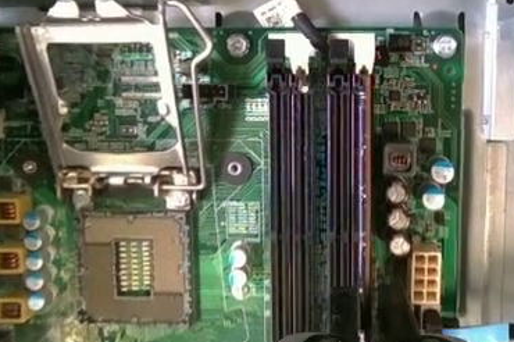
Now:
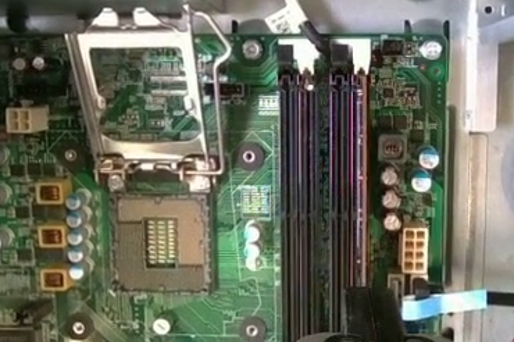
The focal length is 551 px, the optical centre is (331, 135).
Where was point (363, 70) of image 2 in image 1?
[366, 69]
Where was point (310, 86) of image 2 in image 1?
[304, 88]
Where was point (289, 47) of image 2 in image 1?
[280, 43]
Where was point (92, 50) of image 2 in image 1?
[50, 46]
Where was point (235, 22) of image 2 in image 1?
[219, 15]
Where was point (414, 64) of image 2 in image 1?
[425, 62]
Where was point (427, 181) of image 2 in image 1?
[439, 197]
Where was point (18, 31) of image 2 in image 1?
out of view
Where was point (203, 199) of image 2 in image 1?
[182, 217]
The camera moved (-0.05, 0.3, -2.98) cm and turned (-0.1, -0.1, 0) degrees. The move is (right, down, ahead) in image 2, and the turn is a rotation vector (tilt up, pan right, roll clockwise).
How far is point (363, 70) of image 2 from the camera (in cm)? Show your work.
Same point in image 1: (366, 69)
Lens distortion: small
With the camera's turn undone = (366, 69) rotated by (0.1, 0.1, 0) degrees = (367, 68)
Shift in x = 367 - 363 = 4 px, too small to triangulate
Depth by eye ~ 21.0 cm
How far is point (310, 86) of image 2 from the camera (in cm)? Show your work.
Same point in image 1: (304, 88)
Lens distortion: small
With the camera's turn undone = (304, 88) rotated by (0.1, 0.1, 0) degrees = (305, 87)
Shift in x = 305 - 310 = -5 px, too small to triangulate
Depth by eye ~ 21.9 cm
